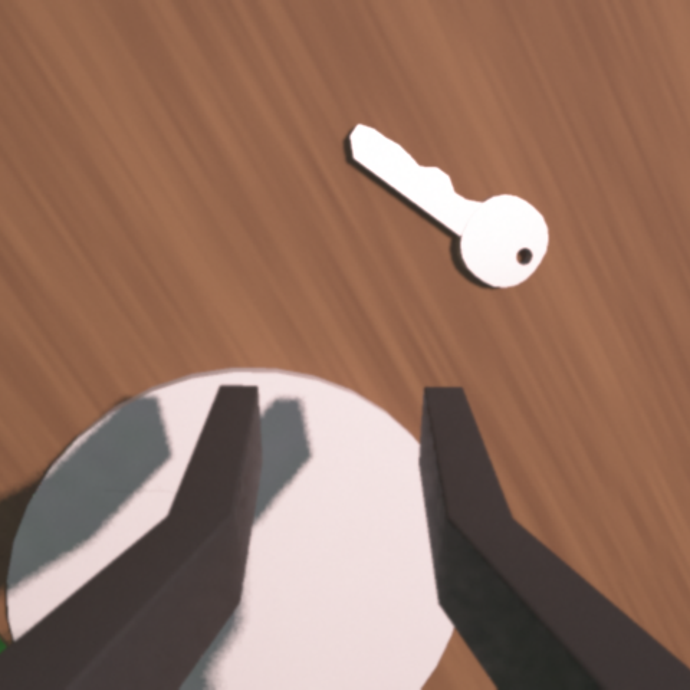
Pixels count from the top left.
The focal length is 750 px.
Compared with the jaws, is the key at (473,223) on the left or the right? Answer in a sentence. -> Aligning the TCP with the key at (473,223) requires a shift to the right.
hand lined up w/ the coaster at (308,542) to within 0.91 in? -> no
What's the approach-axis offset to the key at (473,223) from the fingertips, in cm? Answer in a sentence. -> Moving straight along its axis, the tool tip reaches the level of the key at (473,223) after 5.5 cm.
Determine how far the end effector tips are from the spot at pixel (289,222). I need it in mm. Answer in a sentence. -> Measured from the fingertips, the spot at pixel (289,222) is 55 mm away.
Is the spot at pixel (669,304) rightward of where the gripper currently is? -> yes
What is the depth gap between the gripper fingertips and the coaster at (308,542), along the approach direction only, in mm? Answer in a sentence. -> Along where the gripper points, the separation between its tips and the coaster at (308,542) is 29 mm.
